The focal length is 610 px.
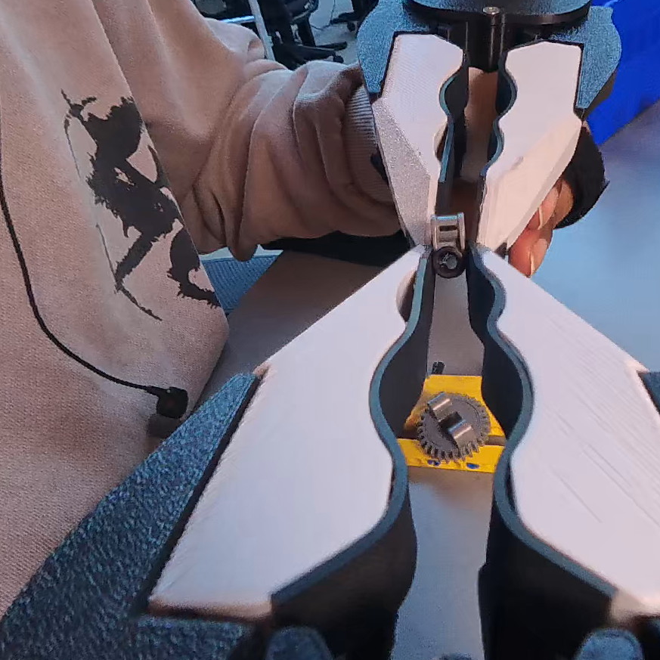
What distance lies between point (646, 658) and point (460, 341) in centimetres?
24.9

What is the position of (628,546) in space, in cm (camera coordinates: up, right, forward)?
(-2.5, 3.4, 6.4)

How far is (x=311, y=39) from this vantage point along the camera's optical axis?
396.3 centimetres

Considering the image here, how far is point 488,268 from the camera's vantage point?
12.0 cm

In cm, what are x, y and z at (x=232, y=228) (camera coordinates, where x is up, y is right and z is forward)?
(6.9, -5.8, 43.1)

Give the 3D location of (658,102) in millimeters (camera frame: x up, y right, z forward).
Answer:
(200, 289, 477)

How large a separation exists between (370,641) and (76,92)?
27.4cm

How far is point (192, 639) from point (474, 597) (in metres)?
0.154

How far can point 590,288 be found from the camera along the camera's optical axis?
1.000 feet

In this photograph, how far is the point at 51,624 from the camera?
7.0 centimetres

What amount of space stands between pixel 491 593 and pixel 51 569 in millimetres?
156

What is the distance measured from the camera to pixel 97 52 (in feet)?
1.084

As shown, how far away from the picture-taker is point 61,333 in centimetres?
26.6

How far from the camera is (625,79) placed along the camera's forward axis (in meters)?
0.429

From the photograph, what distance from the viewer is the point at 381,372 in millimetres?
95

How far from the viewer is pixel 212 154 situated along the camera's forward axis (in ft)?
1.342
